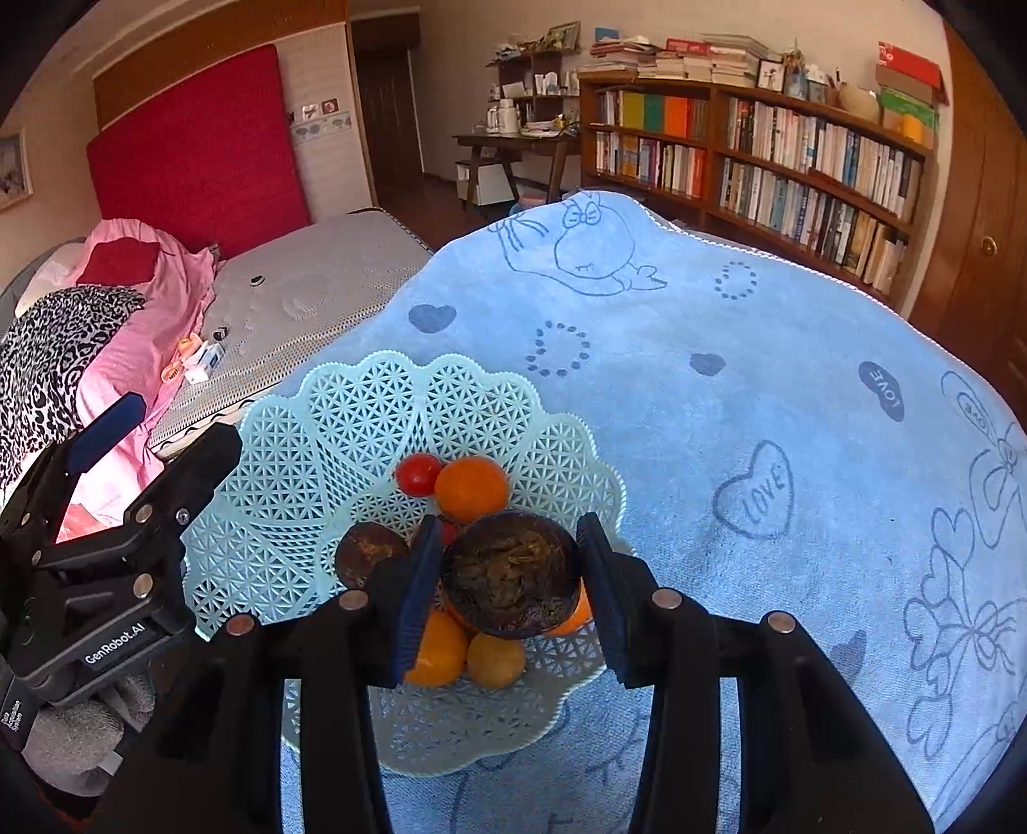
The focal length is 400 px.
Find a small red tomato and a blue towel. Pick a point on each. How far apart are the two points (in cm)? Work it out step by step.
Small red tomato: at (418, 470), depth ≈ 21.4 cm
Blue towel: at (807, 459), depth ≈ 22.3 cm
Difference across the image ≈ 26.4 cm
Depth difference = 22.3 - 21.4 = 0.9 cm
Straight-line distance = sqrt(difference across the image^2 + depth difference^2) = sqrt(26.4^2 + 0.9^2) = 26.4 cm
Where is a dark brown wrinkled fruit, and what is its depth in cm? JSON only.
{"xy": [369, 543], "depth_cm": 17.7}
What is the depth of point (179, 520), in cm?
8.3
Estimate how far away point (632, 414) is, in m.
0.265
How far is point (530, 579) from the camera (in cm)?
10.2
